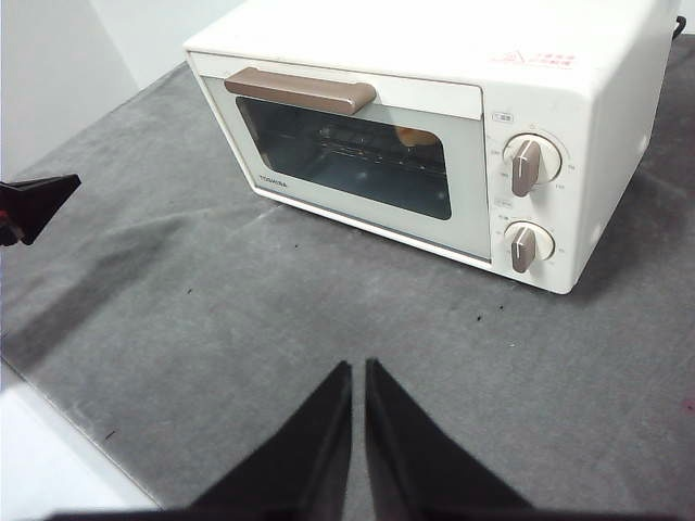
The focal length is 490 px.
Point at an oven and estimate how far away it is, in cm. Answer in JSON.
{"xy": [434, 121], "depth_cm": 33.9}
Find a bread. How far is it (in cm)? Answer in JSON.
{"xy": [413, 137], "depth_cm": 37.0}
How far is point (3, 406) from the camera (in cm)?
47.0
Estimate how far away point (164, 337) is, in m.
0.49
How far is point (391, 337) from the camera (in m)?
0.43
